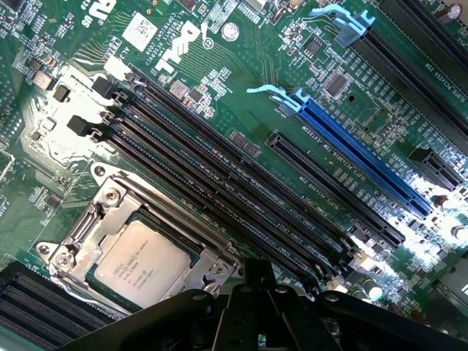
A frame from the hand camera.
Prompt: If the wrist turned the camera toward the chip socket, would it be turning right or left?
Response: left

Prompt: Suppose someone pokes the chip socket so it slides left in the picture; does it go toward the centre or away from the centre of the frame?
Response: away from the centre

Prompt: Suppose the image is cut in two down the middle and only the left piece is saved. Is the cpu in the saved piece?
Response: yes

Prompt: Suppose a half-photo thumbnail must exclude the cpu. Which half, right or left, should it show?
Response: right

